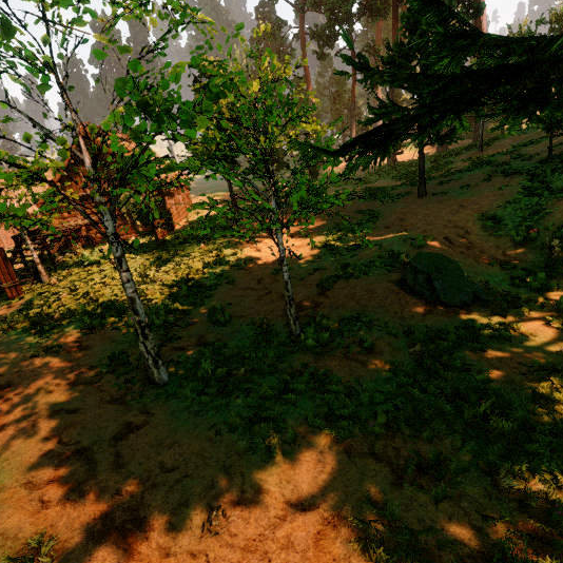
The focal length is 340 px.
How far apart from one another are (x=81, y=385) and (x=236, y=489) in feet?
16.0

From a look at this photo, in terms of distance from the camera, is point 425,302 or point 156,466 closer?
point 156,466

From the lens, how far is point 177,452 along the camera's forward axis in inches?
203

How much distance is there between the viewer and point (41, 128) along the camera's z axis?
5.59 metres

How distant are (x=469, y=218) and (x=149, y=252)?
14652 mm

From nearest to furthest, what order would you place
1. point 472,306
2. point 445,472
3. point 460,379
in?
point 445,472
point 460,379
point 472,306

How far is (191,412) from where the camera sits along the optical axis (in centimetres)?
598

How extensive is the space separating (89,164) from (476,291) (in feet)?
30.0

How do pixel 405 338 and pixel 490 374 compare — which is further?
pixel 405 338

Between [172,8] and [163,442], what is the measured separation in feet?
18.8

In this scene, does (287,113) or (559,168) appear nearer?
(287,113)

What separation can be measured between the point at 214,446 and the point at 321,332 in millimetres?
3519

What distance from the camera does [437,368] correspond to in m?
6.39

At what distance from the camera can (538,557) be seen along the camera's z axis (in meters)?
3.45

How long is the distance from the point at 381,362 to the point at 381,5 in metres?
39.6

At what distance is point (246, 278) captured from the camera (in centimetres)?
1299

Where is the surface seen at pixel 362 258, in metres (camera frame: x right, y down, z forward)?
(2.74, -0.75, 11.82)

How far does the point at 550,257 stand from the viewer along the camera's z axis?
35.0 feet

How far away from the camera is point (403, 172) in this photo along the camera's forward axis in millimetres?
26387

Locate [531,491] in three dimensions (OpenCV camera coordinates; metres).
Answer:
(2.96, 2.51, 4.07)

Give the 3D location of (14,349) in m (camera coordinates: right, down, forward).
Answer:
(-7.74, 1.98, 9.31)

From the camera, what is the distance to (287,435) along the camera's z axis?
16.8 ft

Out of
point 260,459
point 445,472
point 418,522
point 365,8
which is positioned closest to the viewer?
point 418,522
